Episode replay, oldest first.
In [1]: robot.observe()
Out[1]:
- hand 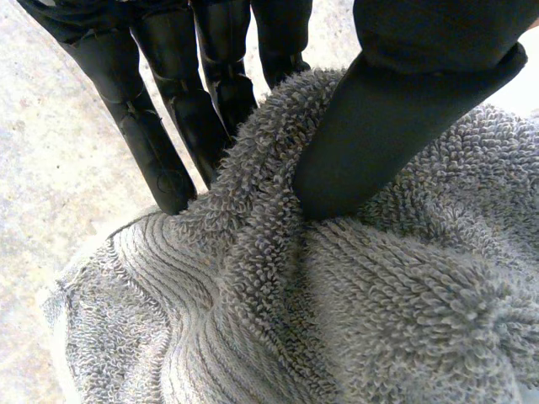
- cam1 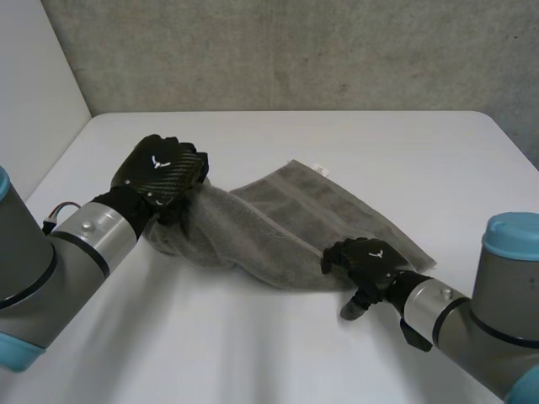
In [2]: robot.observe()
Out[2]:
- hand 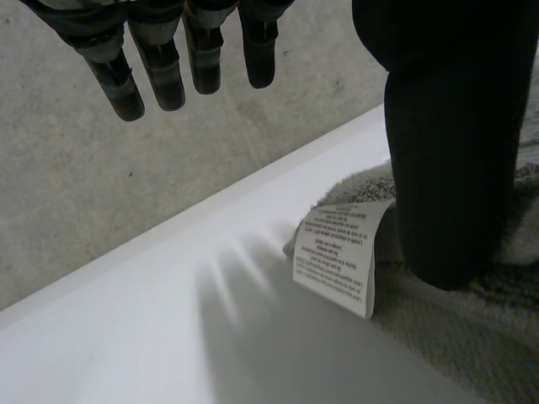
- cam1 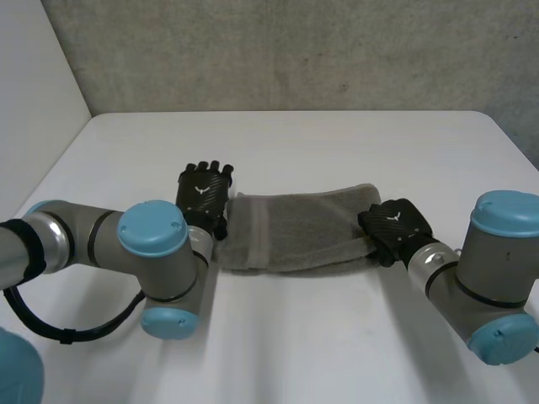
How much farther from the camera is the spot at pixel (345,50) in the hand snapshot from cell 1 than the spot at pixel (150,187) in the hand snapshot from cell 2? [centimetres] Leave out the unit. 35.2
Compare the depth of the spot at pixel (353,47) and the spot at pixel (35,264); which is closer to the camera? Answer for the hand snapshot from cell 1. spot at pixel (35,264)
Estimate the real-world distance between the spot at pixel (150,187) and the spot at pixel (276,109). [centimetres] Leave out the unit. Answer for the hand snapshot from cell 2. 26.9
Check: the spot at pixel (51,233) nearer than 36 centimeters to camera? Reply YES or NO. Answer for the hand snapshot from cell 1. NO.
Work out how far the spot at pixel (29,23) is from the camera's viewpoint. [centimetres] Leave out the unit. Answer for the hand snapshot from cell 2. 49.3
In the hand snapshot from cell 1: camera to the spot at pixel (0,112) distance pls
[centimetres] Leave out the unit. 53.7
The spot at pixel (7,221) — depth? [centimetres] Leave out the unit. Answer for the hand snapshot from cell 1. 53.6
